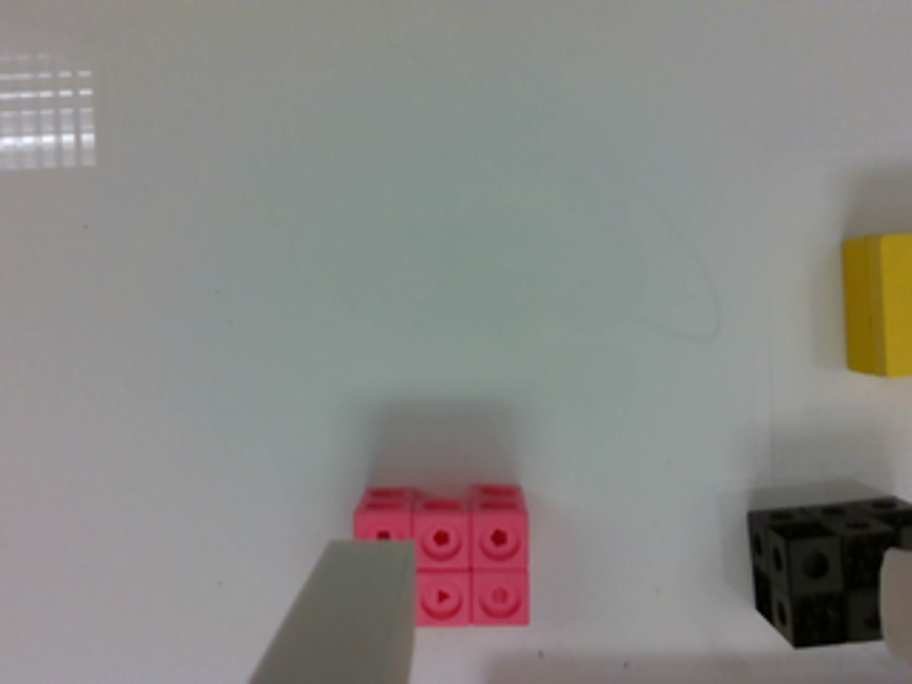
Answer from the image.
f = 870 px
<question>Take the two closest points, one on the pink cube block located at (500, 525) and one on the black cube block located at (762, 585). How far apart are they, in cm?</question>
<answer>8.9 cm.</answer>
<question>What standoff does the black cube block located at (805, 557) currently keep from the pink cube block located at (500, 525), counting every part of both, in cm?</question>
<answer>8.3 cm.</answer>
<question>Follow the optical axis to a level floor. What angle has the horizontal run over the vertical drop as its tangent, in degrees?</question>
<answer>3°.</answer>
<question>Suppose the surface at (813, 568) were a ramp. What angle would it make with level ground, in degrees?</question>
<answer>4°.</answer>
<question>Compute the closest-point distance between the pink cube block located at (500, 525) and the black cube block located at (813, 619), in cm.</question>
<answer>8.7 cm.</answer>
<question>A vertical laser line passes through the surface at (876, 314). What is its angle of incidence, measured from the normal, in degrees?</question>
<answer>88°.</answer>
